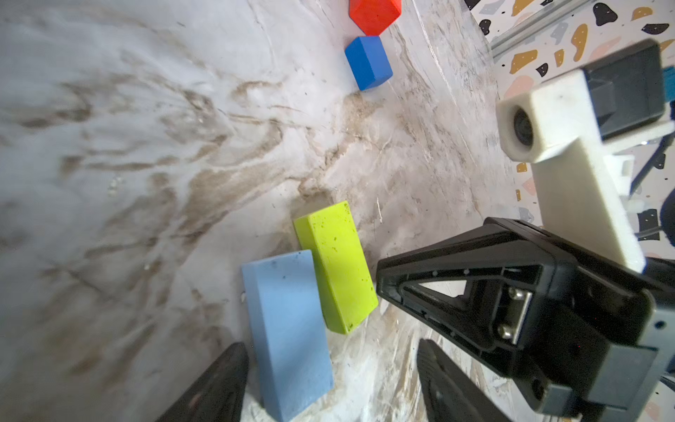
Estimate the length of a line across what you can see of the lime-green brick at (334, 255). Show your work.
True size ≈ 6.0 cm
Endpoints: (319, 210), (357, 326)
Size in pixels = √((357 − 319)² + (326 − 210)²) = 122 px
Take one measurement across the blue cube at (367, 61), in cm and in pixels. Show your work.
True size ≈ 3.0 cm
Endpoints: (351, 68), (386, 54)
Size in pixels = √((386 − 351)² + (68 − 54)²) = 38 px
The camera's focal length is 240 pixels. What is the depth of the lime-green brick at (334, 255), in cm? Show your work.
Distance from the camera = focal length × true size / size in pixels = 240 × 6.0 / 122 = 11.8 cm
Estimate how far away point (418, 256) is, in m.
0.145
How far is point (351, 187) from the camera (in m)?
0.160
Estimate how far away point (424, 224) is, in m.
0.219
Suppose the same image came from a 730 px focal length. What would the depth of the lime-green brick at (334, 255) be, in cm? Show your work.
Distance from the camera = focal length × true size / size in pixels = 730 × 6.0 / 122 = 35.9 cm
